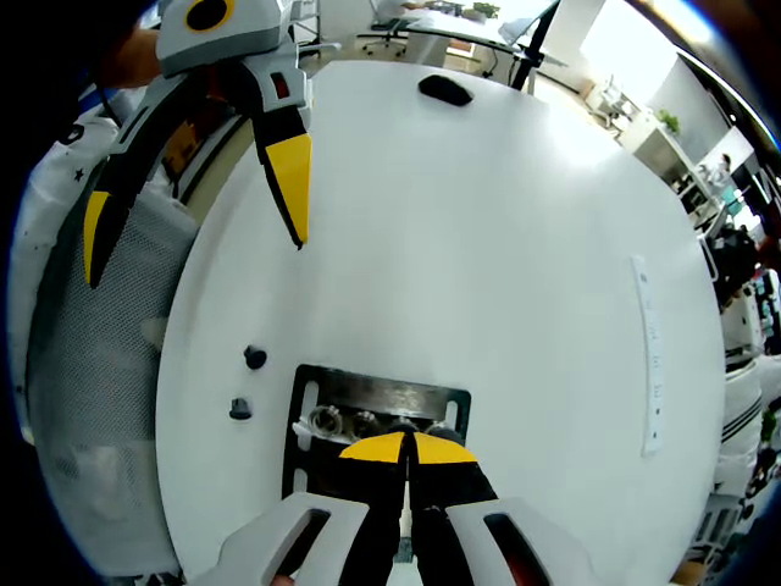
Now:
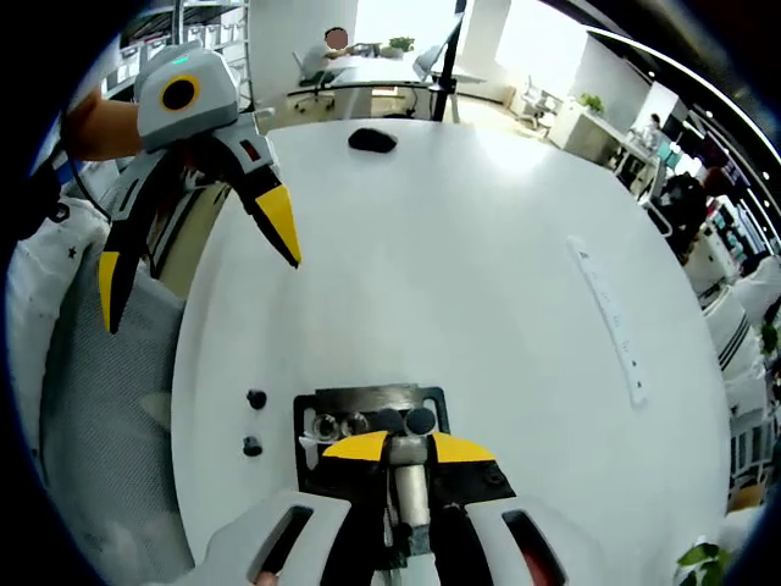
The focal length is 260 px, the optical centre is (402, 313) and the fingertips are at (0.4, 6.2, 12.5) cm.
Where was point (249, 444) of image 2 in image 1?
[237, 408]
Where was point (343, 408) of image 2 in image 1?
[352, 401]
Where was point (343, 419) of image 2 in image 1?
[349, 415]
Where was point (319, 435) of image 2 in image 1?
[315, 427]
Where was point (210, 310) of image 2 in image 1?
[219, 251]
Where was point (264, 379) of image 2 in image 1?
[266, 337]
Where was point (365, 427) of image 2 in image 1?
[376, 429]
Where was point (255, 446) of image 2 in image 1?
[244, 411]
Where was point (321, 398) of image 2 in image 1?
[329, 376]
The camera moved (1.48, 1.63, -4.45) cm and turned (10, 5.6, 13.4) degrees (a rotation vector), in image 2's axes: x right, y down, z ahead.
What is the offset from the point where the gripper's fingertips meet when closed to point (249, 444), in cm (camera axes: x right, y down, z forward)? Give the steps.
Same point in image 1: (237, 408)
Lens distortion: large, but it mostly cancels out here
Without the rotation = (237, 408) rotated by (-10, -5.6, -13.4) degrees = (217, 520)
Shift in y = 520 - 444 = 76 px
Pixels from centre = 520 - 313 = 207 px
Depth = (focal length · move down - pixels from centre · move ahead) / shift = (260 · 1.63 - 207 · (-4.45)) / 76 = (423.8 - (-921.15)) / 76 = 1344.95 / 76 = 17.7 cm
Right of the camera ≈ -13.4 cm
Down from the camera ≈ 11.5 cm
Offset = (right, down, depth) - fingertips = (-13.4, 11.5, 17.7) - (0.4, 6.2, 12.5) = (-13.8, 5.3, 5.2) cm
Between the fingers? no
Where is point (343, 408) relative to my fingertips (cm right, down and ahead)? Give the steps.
Same point in image 1: (352, 401)
Lens distortion: small
Without the rotation = (352, 401) rotated by (-10, -5.6, -13.4) degrees = (350, 471)
Shift in y = 471 - 408 = 63 px
Pixels from centre = 471 - 313 = 158 px
Depth = (focal length · move down - pixels from centre · move ahead) / shift = (260 · 1.63 - 158 · (-4.45)) / 63 = (423.8 - (-703.1)) / 63 = 1126.9 / 63 = 17.9 cm
Right of the camera ≈ -4.4 cm
Down from the camera ≈ 7.0 cm
Offset = (right, down, depth) - fingertips = (-4.4, 7.0, 17.9) - (0.4, 6.2, 12.5) = (-4.8, 0.8, 5.4) cm
Between the fingers? no
